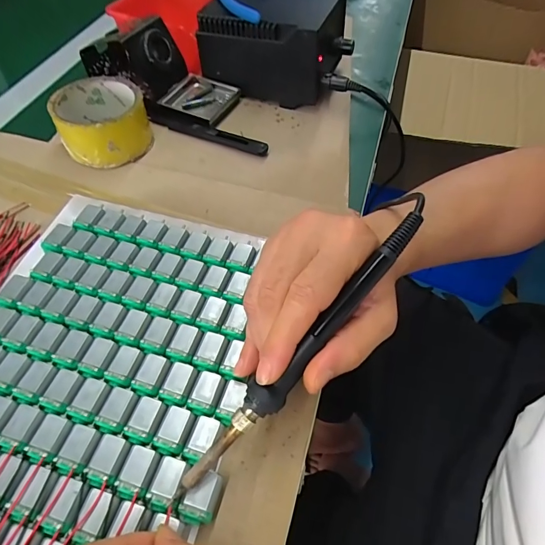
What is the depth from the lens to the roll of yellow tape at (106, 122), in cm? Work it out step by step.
Edge pixels: (53, 122), (149, 122)
True size across the view ≈ 9.5 cm
Apparent size = 149 - 53 = 96 px
Focal length ≈ 400 px
Depth = focal length · true size / apparent size = 400 · 9.5 / 96 = 39.6 cm
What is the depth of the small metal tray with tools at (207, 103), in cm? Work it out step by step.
Edge pixels: (169, 89), (231, 110)
True size across the view ≈ 7.3 cm
Apparent size = √((231 - 169)² + (110 - 89)²) = 65 px
Depth = focal length · true size / apparent size = 400 · 7.3 / 65 = 44.9 cm
